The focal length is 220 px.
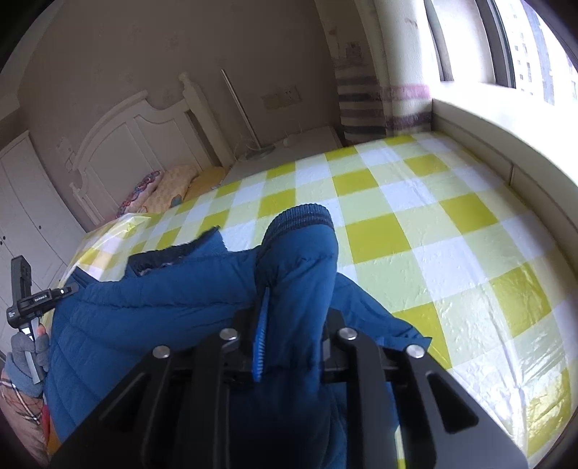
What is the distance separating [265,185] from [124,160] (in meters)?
1.33

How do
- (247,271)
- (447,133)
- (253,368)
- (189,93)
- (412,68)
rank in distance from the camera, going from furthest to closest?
(189,93) → (447,133) → (412,68) → (247,271) → (253,368)

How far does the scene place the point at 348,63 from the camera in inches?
22.90

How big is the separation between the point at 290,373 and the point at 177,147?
130.8cm

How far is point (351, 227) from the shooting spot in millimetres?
236

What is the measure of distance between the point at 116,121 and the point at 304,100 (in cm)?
114.4

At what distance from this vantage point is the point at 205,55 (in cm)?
77.0

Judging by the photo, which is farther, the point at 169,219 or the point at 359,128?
the point at 359,128

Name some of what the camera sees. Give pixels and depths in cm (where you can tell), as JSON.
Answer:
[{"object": "yellow-and-white checked cover", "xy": [415, 224], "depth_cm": 20.4}, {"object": "window ledge", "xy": [506, 144]}, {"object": "blue quilted jacket", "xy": [152, 299]}, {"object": "striped curtain", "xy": [372, 105], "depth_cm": 63.5}, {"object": "white headboard", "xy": [130, 144], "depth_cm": 104.3}]

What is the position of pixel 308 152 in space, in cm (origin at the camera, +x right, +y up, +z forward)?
(8.4, 33.6, 82.2)

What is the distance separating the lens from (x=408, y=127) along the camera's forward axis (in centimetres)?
35.6

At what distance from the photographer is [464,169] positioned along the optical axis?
231 millimetres

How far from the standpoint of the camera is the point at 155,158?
1117mm

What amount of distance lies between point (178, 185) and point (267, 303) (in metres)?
1.09

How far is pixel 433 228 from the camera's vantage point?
0.19 metres

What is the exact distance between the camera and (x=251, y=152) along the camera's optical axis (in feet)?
3.55

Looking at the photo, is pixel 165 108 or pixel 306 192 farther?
pixel 165 108

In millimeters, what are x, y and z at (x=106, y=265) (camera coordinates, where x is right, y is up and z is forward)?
(-460, -68, 426)
